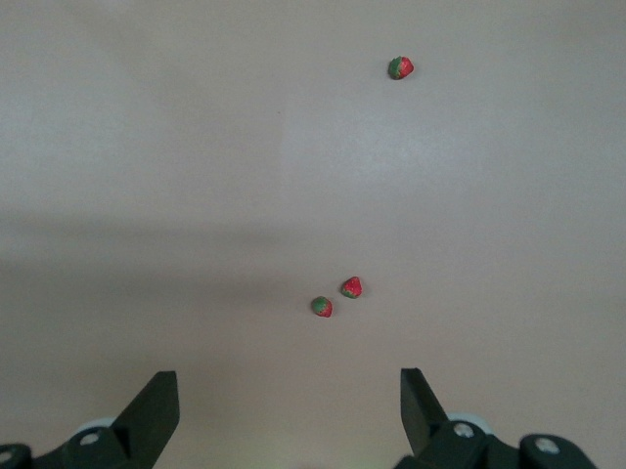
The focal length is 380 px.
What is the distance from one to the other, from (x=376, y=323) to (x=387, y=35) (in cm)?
47.8

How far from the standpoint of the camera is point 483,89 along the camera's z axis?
0.601m

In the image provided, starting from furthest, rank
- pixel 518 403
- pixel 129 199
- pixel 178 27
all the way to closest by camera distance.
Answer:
pixel 518 403 → pixel 129 199 → pixel 178 27

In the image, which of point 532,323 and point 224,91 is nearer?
point 224,91

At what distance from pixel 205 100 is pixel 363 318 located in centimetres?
45.5

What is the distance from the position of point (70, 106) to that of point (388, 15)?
536 mm

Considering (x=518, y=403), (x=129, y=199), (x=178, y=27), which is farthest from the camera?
(x=518, y=403)

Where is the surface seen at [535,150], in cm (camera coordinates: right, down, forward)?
(35.9, -13.9, 61.3)

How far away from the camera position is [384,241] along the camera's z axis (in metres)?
0.647

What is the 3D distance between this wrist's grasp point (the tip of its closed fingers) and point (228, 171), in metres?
0.515

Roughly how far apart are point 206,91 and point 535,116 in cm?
53.3

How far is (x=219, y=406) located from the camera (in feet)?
2.308

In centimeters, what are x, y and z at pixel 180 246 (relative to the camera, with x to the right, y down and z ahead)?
(-23.4, 1.9, 65.4)

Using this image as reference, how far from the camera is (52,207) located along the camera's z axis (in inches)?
25.47

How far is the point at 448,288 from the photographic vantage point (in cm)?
65.7

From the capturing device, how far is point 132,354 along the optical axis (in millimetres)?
689

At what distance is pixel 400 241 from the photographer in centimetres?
64.6

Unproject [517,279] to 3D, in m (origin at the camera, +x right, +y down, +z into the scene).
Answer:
(0.350, 0.076, 0.650)

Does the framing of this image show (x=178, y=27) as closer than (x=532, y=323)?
Yes

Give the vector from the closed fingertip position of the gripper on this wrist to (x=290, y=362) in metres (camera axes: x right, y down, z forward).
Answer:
(-0.035, 0.169, 0.522)

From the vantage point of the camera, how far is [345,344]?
67.8 cm

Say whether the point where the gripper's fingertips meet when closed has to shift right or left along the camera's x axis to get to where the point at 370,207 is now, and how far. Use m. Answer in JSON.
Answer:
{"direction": "right", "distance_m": 0.103}

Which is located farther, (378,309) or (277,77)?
(378,309)

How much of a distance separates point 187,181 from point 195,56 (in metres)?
0.201

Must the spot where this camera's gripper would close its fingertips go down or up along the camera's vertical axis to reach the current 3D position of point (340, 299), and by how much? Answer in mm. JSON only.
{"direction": "down", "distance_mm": 52}

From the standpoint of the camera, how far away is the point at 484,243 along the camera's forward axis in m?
0.641

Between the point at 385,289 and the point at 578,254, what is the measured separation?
0.332 metres
